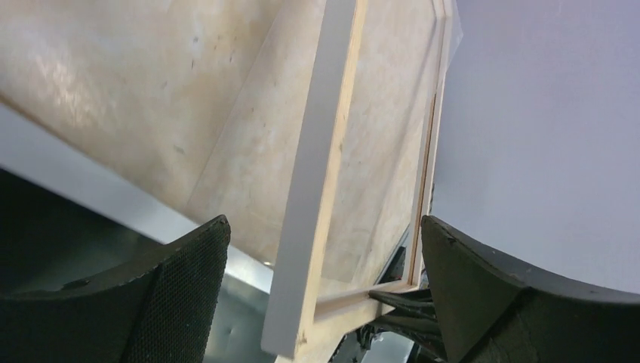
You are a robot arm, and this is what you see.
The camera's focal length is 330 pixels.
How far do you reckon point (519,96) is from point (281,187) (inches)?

Approx. 21.2 inches.

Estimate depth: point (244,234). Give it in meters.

Approx. 0.229 meters.

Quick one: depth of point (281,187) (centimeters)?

Approx. 25.5 centimeters.

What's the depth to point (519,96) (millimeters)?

Approx. 591 millimeters.

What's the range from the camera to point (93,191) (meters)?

Approx. 0.134 meters.

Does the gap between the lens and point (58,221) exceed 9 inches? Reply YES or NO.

NO.

